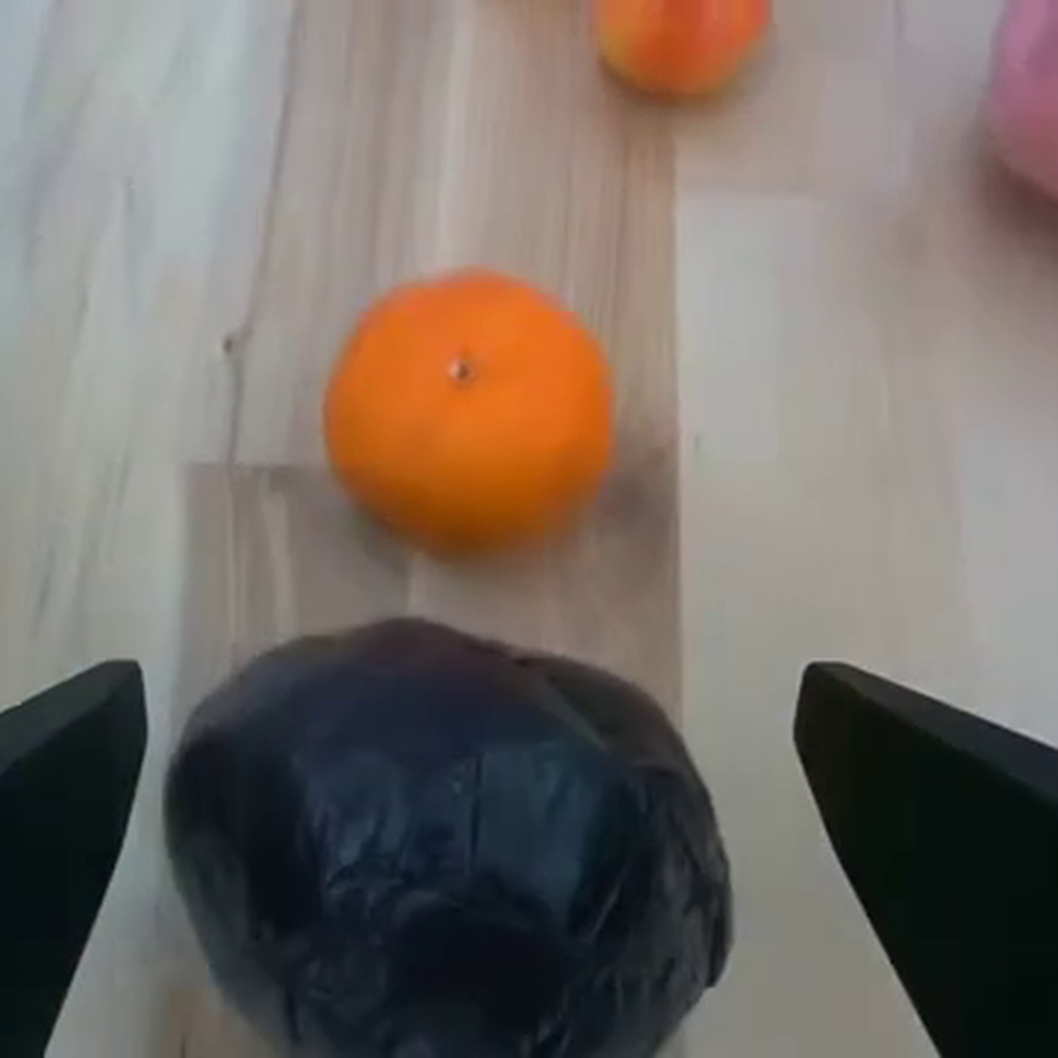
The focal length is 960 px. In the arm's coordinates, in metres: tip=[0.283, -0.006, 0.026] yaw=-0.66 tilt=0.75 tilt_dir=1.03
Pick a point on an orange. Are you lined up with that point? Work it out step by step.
Orange: at (468, 409)
Where the gripper would land, going straight down: (491, 705)
Offset right in the picture ≈ -0.002 m
Offset up in the picture ≈ 0.044 m
Picture right, in the arm's axes = (cos(yaw), sin(yaw)) = (cos(-0.66), sin(-0.66)) = (0.790, -0.613)
Picture up, in the arm's axes = (-sin(yaw), cos(yaw)) = (0.613, 0.790)
Move = offset right × picture right + offset up × picture up = -0.002 × (0.790, -0.613) + 0.044 × (0.613, 0.790) = (0.025, 0.036) m
Goal = tip + move = (0.283, -0.006) + (0.025, 0.036) = (0.308, 0.030) m
Distance to move = √(0.025² + 0.036²) = 0.044 m
Lined up (within 0.02 m)? 0.044 ≥ 0.02, so no
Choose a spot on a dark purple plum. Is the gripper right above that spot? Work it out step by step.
Dark purple plum: at (451, 839)
Where the gripper would land, going straight down: (491, 705)
Offset right in the picture ≈ -0.004 m
Offset up in the picture ≈ -0.016 m
Picture right, in the arm's axes = (cos(yaw), sin(yaw)) = (cos(-0.66), sin(-0.66)) = (0.790, -0.613)
Picture up, in the arm's axes = (-sin(yaw), cos(yaw)) = (0.613, 0.790)
Move = offset right × picture right + offset up × picture up = -0.004 × (0.790, -0.613) + (-0.016) × (0.613, 0.790) = (-0.013, -0.010) m
Goal = tip + move = (0.283, -0.006) + (-0.013, -0.010) = (0.270, -0.016) m
Distance to move = √((-0.013)² + (-0.010)²) = 0.016 m
Lined up (within 0.02 m)? 0.016 < 0.02, so yes
